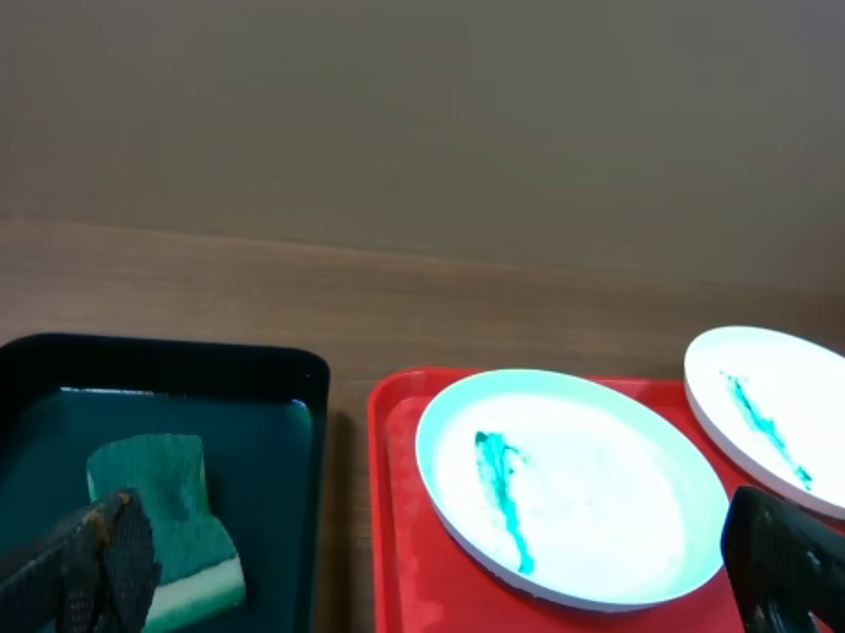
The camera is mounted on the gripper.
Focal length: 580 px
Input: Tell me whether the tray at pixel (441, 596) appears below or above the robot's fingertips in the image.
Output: Below
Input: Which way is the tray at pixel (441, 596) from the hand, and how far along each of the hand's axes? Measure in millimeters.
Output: right by 1, down by 167 and forward by 115
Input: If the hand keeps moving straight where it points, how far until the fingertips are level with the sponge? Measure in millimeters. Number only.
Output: 144
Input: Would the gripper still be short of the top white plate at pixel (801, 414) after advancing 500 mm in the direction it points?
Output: No
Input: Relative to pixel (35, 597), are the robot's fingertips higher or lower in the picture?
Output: Higher
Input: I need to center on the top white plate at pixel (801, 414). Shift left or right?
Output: right
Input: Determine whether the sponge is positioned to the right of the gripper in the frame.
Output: No
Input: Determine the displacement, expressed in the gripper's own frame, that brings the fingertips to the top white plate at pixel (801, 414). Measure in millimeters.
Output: right by 280, down by 189 and forward by 291
